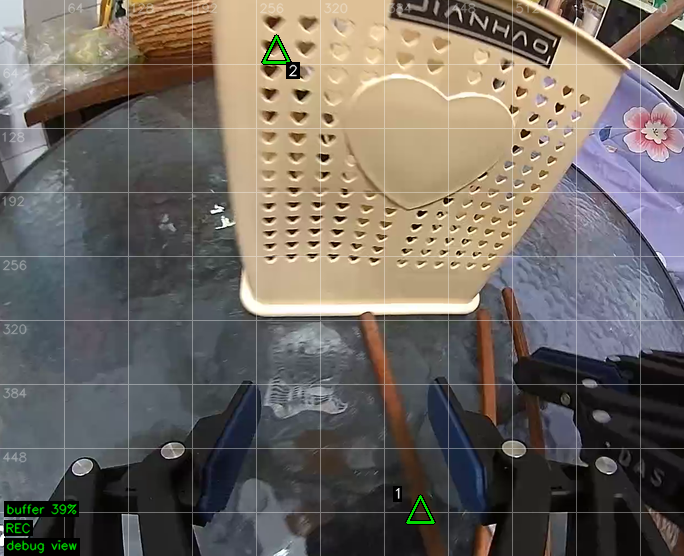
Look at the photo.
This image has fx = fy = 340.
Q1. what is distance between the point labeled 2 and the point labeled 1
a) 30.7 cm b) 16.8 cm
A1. b) 16.8 cm

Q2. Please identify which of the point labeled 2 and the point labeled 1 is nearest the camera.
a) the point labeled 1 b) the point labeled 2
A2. b) the point labeled 2

